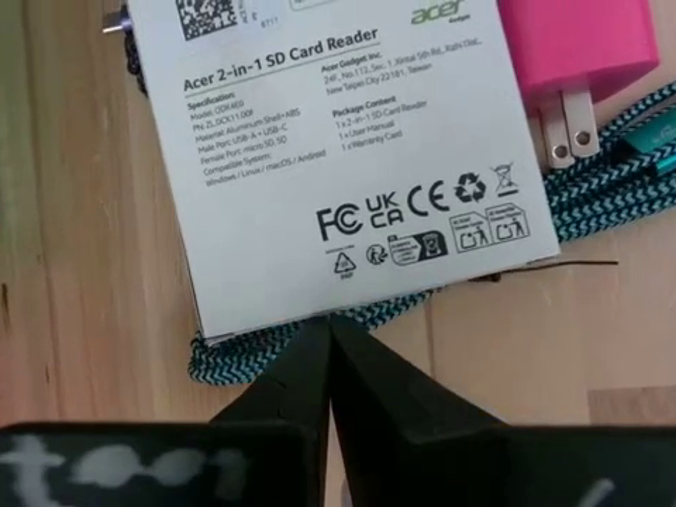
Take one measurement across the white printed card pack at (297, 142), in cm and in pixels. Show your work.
Real size ≈ 7.8 cm
Edges: (168, 172), (519, 92)
Apparent size = √((519 − 168)² + (172 − 92)²) = 360 px
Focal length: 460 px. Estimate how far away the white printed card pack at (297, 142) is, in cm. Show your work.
Depth = focal length × real size ÷ apparent size = 460 × 7.8 ÷ 360 = 10.0 cm
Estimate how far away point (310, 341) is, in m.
0.09
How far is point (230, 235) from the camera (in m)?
0.10
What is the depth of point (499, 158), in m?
0.10
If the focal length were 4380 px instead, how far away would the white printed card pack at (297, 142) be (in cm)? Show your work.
Depth = focal length × real size ÷ apparent size = 4380 × 7.8 ÷ 360 = 94.9 cm
